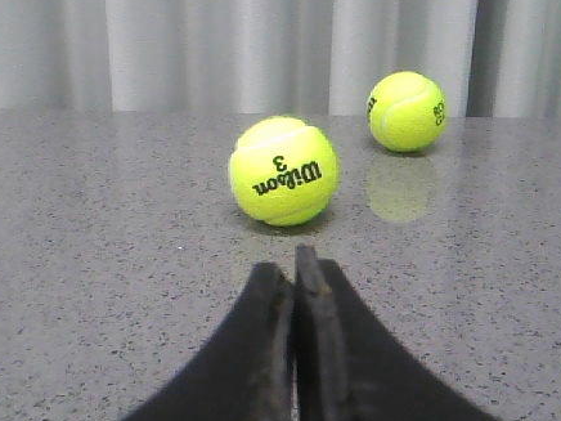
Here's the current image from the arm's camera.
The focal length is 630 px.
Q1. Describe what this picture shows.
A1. Two bright yellow-green tennis balls rest on a speckled grey surface, with a dark gripper at the bottom edge and a pale, vertically folded backdrop behind.

Q2. How far off is the spot at 28,173 from the spot at 412,341 in cm?
A2. 33.1 cm

Q3. So how far away from us is the Wilson ball at pixel 283,170 in this picture in cm?
A3. 36.3 cm

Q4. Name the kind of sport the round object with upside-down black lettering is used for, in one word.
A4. Tennis

Q5. Please tell me the depth of the spot at 139,88 as seen from the camera. (in cm)
A5. 66.1 cm

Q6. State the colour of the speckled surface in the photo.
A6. The speckled surface is grey.

